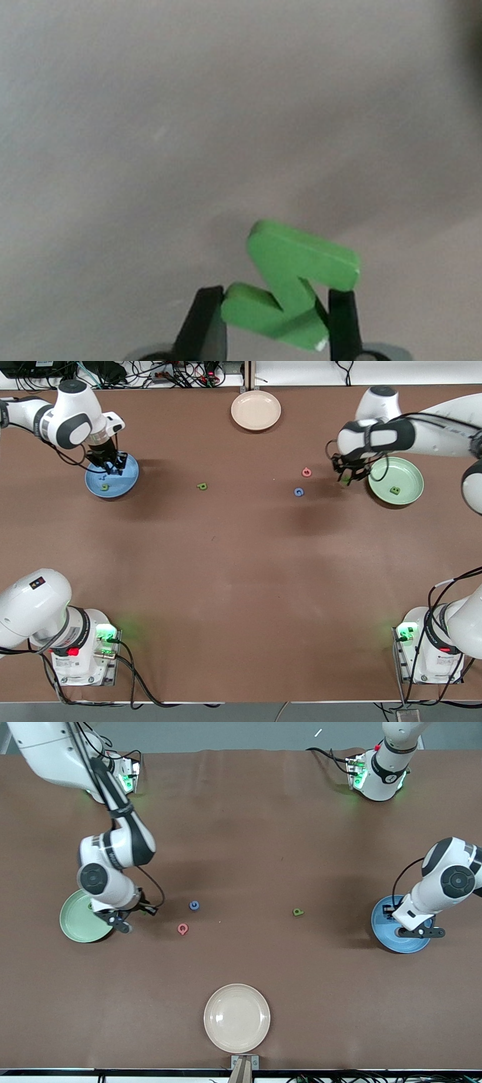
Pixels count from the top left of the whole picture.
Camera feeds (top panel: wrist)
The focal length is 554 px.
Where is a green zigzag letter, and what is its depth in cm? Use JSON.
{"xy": [287, 286], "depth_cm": 14.5}
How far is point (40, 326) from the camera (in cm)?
20.1
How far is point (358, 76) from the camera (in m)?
0.181
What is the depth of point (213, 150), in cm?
18.6
